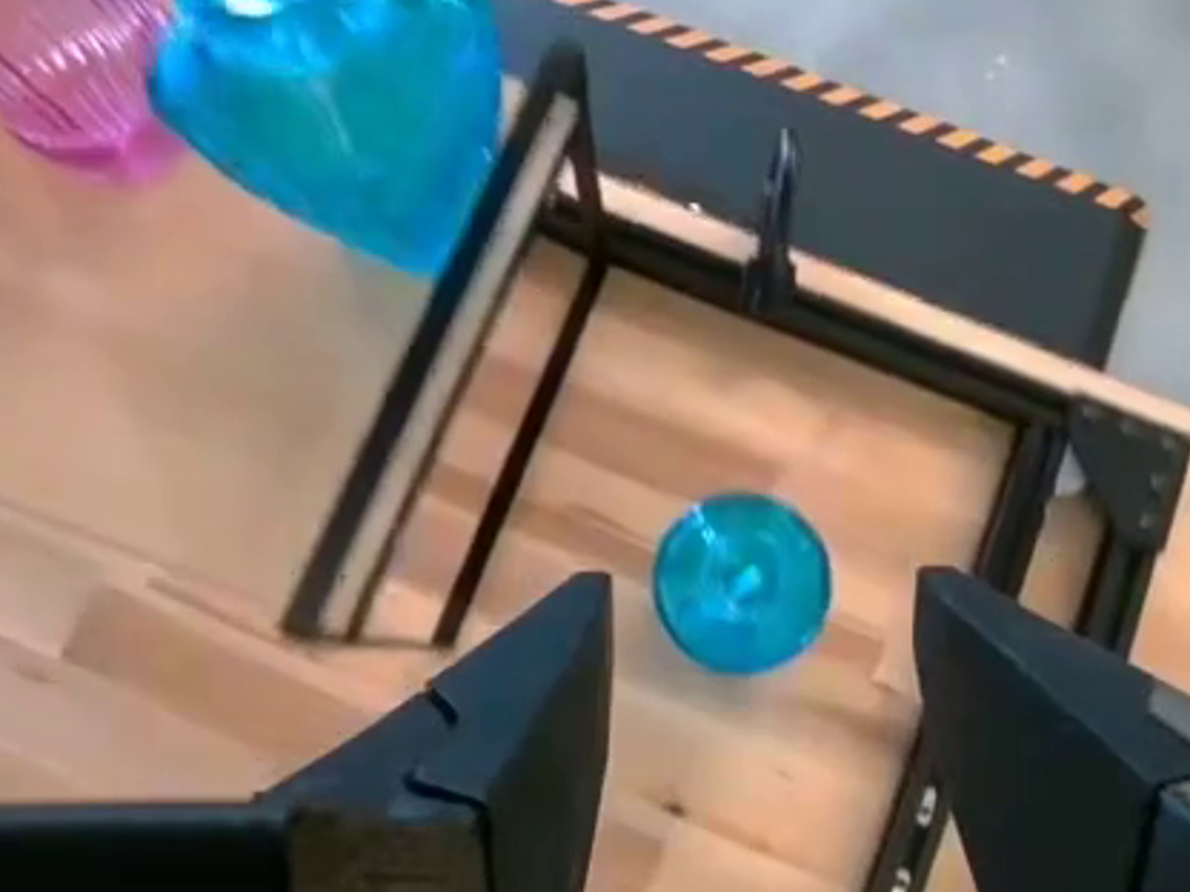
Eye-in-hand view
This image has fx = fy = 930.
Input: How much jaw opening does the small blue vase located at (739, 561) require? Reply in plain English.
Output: For the small blue vase located at (739, 561), the width is 6.9 cm.
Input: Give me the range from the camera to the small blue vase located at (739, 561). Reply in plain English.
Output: The camera sees the small blue vase located at (739, 561) at a depth of 35.8 cm.
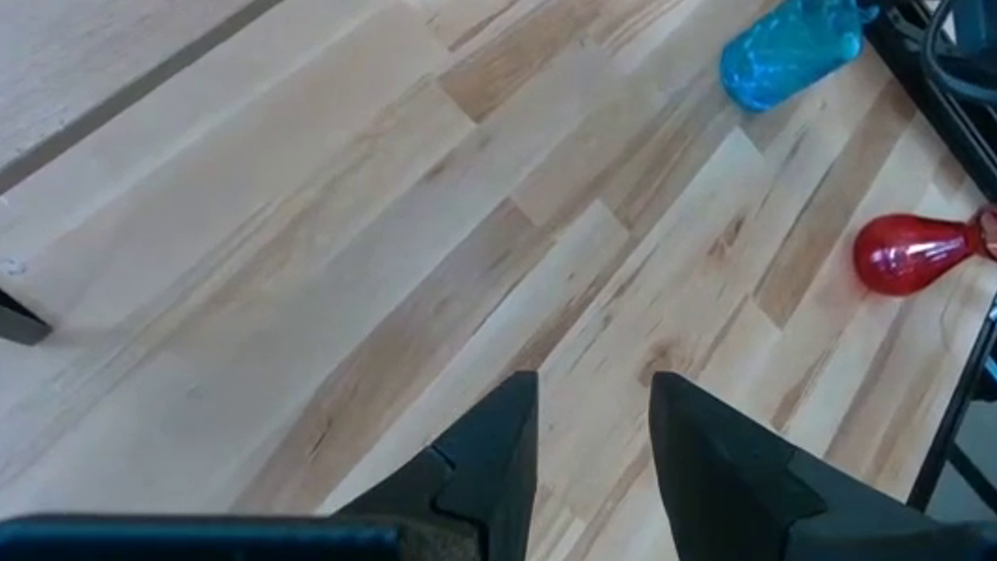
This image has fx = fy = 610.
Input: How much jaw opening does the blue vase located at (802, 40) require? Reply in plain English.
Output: For the blue vase located at (802, 40), the width is 6.3 cm.
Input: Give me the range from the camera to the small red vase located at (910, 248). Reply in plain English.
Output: The camera sees the small red vase located at (910, 248) at a depth of 47.1 cm.
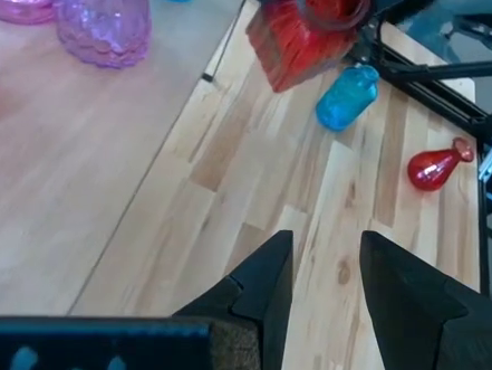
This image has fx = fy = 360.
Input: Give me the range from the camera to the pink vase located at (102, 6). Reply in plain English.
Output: The camera sees the pink vase located at (102, 6) at a depth of 25.3 cm.
